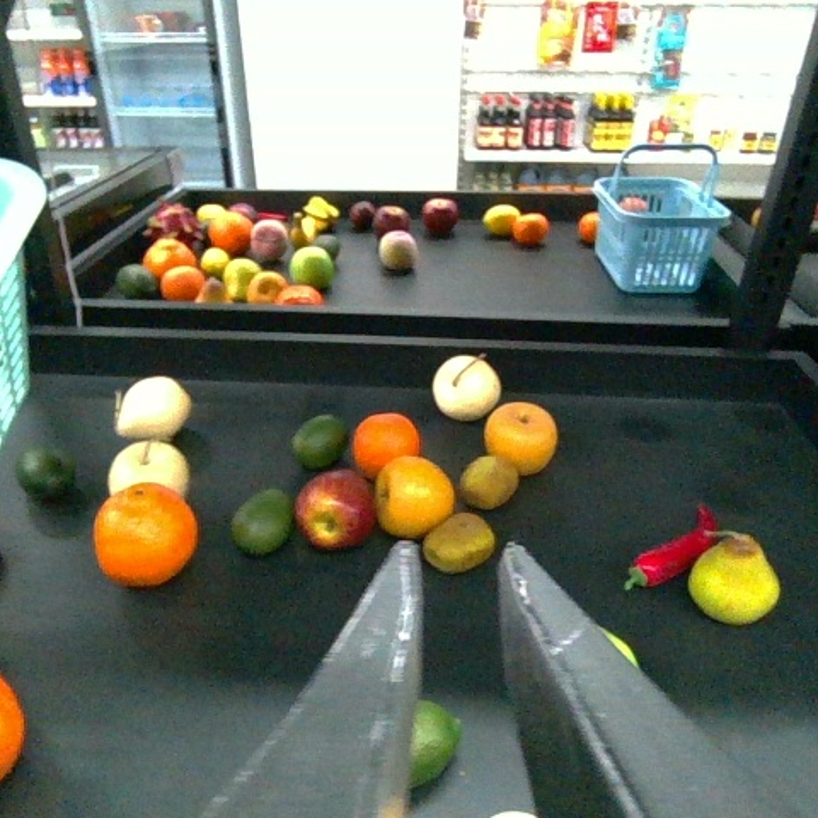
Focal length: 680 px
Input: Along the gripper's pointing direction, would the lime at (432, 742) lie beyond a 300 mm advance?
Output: nope
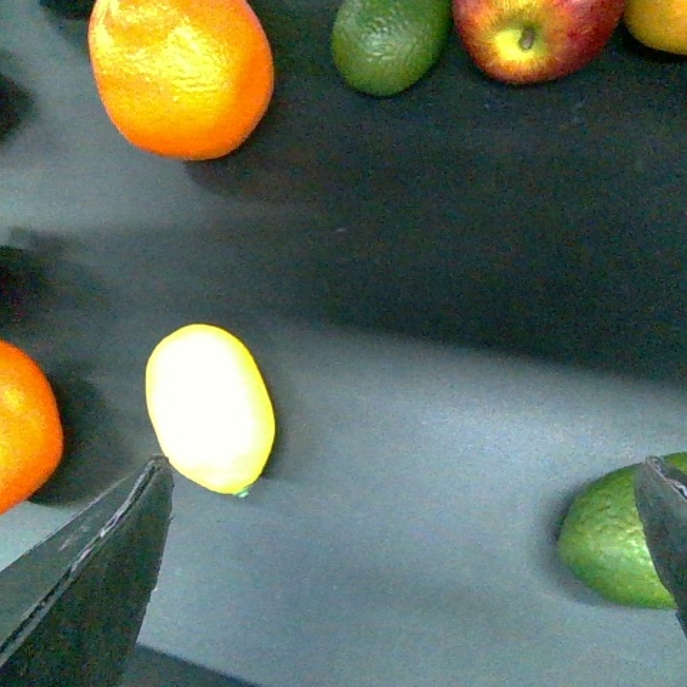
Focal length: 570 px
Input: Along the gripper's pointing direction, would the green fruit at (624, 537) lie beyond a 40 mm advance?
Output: yep
